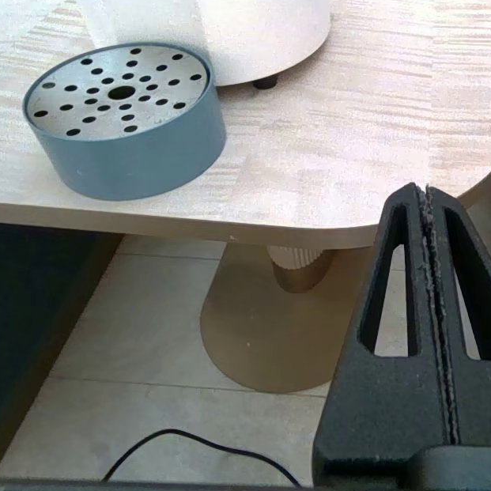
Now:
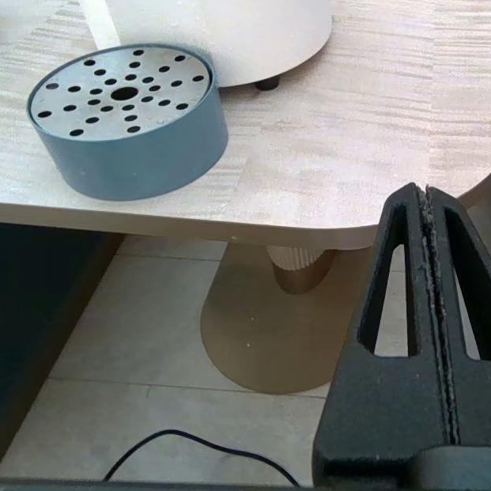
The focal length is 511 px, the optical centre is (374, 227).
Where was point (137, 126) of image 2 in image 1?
[134, 125]
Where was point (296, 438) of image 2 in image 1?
[297, 437]
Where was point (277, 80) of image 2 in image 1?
[276, 78]
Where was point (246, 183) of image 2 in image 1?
[244, 183]
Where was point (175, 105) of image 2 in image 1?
[172, 104]
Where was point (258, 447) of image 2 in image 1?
[259, 446]
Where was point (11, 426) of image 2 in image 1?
[11, 426]
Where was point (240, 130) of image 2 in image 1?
[238, 130]
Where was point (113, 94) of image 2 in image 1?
[110, 93]
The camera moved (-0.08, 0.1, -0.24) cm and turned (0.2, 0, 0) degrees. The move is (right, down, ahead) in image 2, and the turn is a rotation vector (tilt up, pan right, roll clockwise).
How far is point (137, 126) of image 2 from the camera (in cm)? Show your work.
Same point in image 1: (134, 125)
Lens distortion: small
With the camera's turn undone = (134, 125) rotated by (-0.2, 0, 0) degrees = (134, 127)
Shift in x = 134 − 137 = -3 px, too small to triangulate
Depth ≈ 31.7 cm
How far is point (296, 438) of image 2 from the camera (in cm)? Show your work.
Same point in image 1: (297, 437)
Lens distortion: small
With the camera's turn undone = (297, 437) rotated by (-0.2, 0, 0) degrees = (297, 439)
Shift in x = 297 − 296 = 1 px, too small to triangulate
Depth ≈ 93.3 cm
